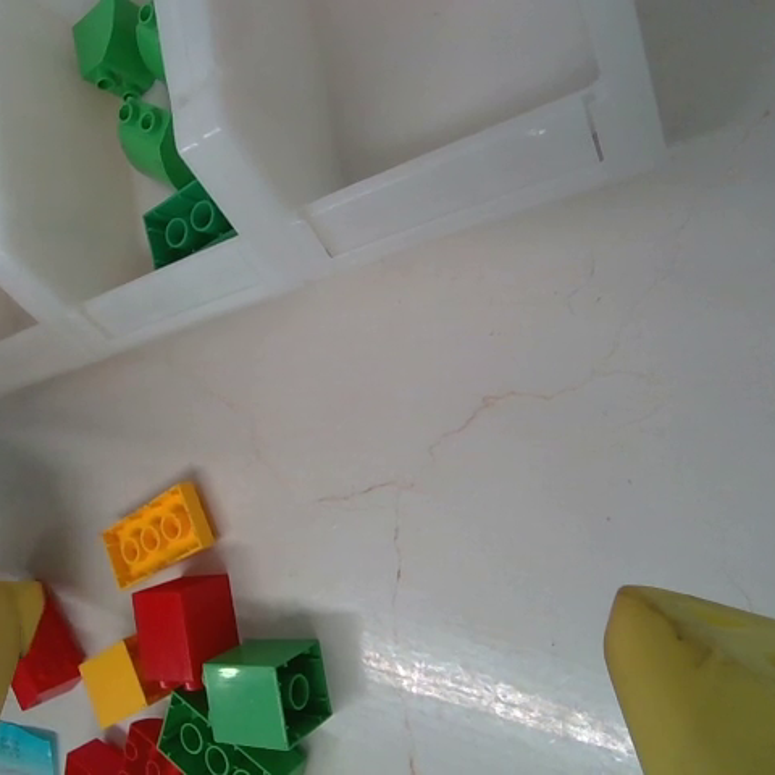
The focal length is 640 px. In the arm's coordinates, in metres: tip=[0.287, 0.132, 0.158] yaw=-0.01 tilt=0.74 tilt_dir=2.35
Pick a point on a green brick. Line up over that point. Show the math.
Green brick: at (265, 687)
Going straight down, the gripper lands at: (544, 498)
Gap right in the picture ≈ -0.096 m
Gap up in the picture ≈ -0.077 m
Picture right, in the arm's axes = (cos(yaw), sin(yaw)) = (cos(-0.01), sin(-0.01)) = (1.000, -0.010)
Picture up, in the arm's axes = (-sin(yaw), cos(yaw)) = (0.010, 1.000)
Move = gap right × picture right + gap up × picture up = -0.096 × (1.000, -0.010) + (-0.077) × (0.010, 1.000) = (-0.097, -0.076) m
Goal = tip + move = (0.287, 0.132) + (-0.097, -0.076) = (0.190, 0.056) m
Distance to move = √((-0.097)² + (-0.076)²) = 0.123 m
Lined up before the move (within 0.02 m)? 0.123 ≥ 0.02, so no
